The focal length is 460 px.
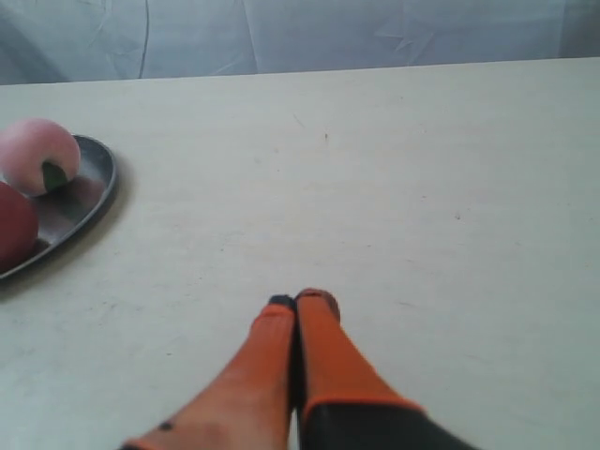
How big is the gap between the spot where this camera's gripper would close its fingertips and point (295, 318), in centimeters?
2.0

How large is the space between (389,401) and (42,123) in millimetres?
498

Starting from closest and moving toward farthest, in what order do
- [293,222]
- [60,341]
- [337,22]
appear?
1. [60,341]
2. [293,222]
3. [337,22]

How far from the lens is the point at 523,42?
71.8cm

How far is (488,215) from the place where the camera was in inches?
15.17

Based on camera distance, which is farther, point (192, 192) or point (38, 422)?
point (192, 192)

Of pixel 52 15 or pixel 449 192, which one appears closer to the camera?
pixel 449 192

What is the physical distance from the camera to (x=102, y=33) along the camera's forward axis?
0.832m

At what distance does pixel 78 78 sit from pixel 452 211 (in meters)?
0.791

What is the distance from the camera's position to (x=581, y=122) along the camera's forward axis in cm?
47.7

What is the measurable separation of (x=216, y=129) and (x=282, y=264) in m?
0.253

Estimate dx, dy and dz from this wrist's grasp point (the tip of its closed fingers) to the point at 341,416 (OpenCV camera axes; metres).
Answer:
(0.007, -0.002, -0.053)

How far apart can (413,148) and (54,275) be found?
0.354 metres

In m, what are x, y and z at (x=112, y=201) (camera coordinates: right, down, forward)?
(-0.186, -0.005, 0.462)

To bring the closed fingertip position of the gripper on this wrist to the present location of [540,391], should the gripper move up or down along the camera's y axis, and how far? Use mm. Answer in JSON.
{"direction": "down", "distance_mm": 74}

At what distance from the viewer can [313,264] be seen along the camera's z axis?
0.364m

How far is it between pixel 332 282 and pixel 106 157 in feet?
0.995

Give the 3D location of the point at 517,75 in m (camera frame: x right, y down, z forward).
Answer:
(0.270, -0.162, 0.577)

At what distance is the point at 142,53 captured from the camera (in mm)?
843

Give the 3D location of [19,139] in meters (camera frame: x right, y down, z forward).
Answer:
(-0.269, -0.064, 0.450)

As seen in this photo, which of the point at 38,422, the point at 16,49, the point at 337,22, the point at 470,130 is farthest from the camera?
the point at 16,49

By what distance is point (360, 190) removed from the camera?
43.2 centimetres

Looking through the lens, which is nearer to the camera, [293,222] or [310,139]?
[293,222]

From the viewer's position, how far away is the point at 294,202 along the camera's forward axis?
430mm

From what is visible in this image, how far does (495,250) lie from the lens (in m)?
0.354

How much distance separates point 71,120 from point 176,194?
0.270 meters

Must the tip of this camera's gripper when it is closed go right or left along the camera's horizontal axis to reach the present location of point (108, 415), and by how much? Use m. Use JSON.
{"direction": "left", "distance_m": 0.116}
